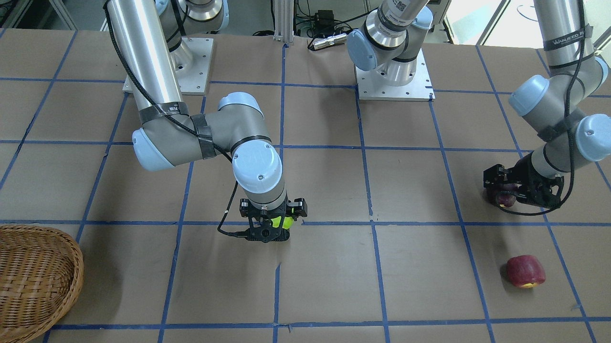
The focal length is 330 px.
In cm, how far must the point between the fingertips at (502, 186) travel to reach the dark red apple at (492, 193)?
3.1
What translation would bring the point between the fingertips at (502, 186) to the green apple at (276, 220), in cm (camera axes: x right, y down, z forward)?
-57.3, 5.7, -22.6
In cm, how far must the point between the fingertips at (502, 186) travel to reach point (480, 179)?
7.6
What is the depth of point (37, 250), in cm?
77.0
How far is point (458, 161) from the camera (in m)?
0.978
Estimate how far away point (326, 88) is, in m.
1.093
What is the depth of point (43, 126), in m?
0.964
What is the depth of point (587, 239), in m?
0.872
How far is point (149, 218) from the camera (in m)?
0.841
